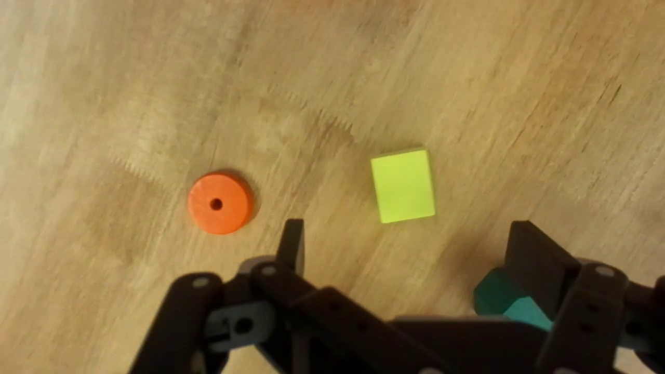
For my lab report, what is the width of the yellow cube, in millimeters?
Approximately 29 millimeters.

